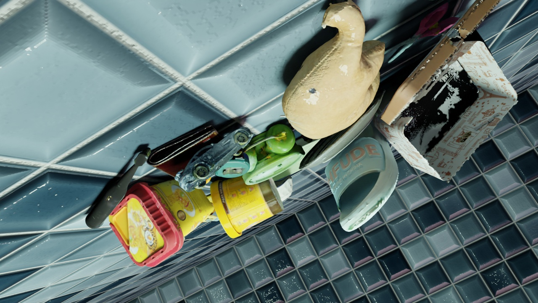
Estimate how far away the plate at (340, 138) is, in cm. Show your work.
Edge pixels: (298, 168), (380, 102)
Actual size parallel to the image plane ≈ 16.6 cm
Size in pixels = sqrt((380 - 298)^2 + (168 - 102)^2) = 105 px
Focal length ≈ 390 px
Distance = focal length * actual size / size in pixels = 390 * 16.6 / 105 = 61.7 cm
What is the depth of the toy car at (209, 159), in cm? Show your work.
Edge pixels: (180, 187), (245, 127)
Actual size parallel to the image plane ≈ 11.7 cm
Size in pixels = sqrt((245 - 180)^2 + (187 - 127)^2) = 88 px
Distance = focal length * actual size / size in pixels = 390 * 11.7 / 88 = 51.9 cm
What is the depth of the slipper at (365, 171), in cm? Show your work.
Edge pixels: (371, 124), (347, 231)
Actual size parallel to the image plane ≈ 17.2 cm
Size in pixels = sqrt((371 - 347)^2 + (231 - 124)^2) = 110 px
Distance = focal length * actual size / size in pixels = 390 * 17.2 / 110 = 61.0 cm
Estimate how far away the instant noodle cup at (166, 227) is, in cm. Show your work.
Edge pixels: (128, 254), (201, 189)
Actual size parallel to the image plane ≈ 15.5 cm
Size in pixels = sqrt((201 - 128)^2 + (254 - 189)^2) = 98 px
Distance = focal length * actual size / size in pixels = 390 * 15.5 / 98 = 61.7 cm
